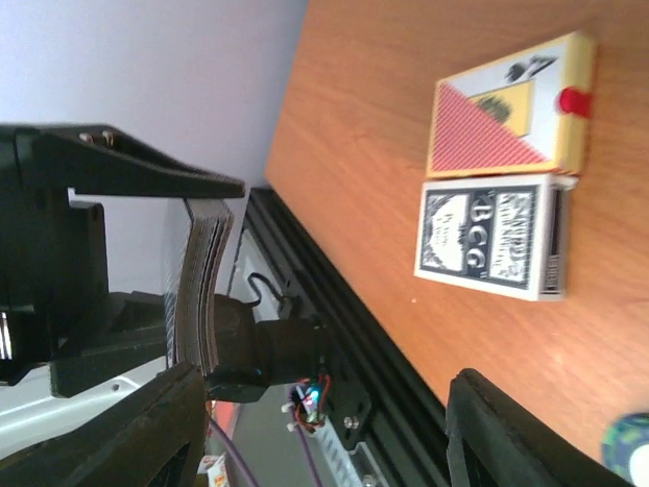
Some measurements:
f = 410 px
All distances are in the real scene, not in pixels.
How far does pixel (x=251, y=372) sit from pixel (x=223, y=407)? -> Close to 39.0 centimeters.
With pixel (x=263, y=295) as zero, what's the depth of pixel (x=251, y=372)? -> Around -22.2 centimeters, I think.
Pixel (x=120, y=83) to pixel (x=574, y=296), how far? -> Around 52.1 centimeters, point to point.
